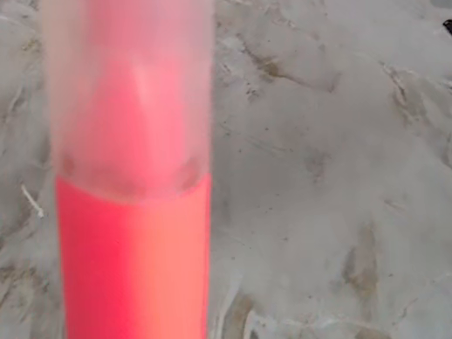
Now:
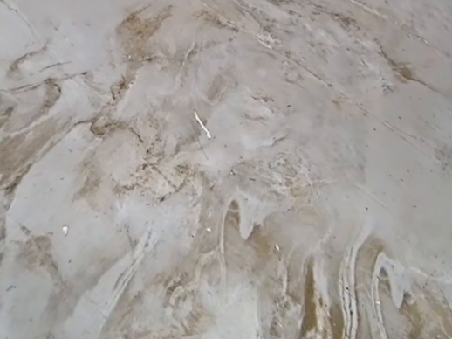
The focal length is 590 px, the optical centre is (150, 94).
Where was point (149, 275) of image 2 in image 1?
out of view
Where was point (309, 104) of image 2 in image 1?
hidden
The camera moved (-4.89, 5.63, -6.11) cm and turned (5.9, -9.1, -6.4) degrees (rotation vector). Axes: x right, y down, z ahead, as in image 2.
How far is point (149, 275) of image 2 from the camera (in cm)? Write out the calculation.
In image 1: out of view, so can't triangulate
Depth by eye ≈ 27.4 cm
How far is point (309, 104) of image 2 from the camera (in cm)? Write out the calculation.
In image 1: hidden, so can't triangulate
Depth by eye ≈ 39.9 cm
